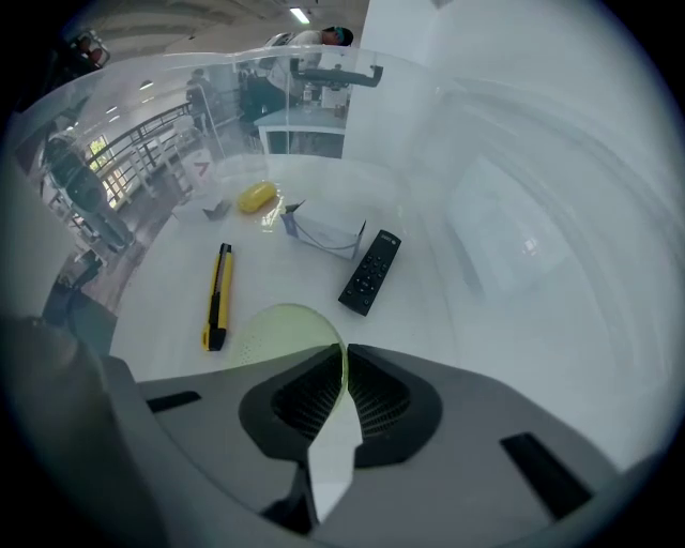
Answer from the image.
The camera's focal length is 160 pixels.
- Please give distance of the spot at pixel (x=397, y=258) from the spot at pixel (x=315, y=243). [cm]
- It's about 13.9 cm.
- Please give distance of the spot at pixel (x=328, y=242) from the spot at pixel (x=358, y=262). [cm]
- It's about 5.7 cm.
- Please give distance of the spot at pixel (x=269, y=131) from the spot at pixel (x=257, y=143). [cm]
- It's about 74.8 cm.
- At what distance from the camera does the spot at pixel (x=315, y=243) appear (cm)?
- That's 25.3 cm.
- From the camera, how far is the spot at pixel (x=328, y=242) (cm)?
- About 23.7 cm.
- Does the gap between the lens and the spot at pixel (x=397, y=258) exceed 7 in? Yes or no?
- yes
